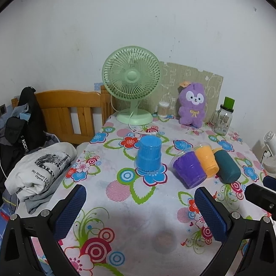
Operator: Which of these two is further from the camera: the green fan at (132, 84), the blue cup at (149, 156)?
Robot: The green fan.
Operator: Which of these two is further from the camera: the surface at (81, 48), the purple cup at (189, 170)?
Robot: The surface at (81, 48).
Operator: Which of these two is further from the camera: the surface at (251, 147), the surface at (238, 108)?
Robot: The surface at (251, 147).
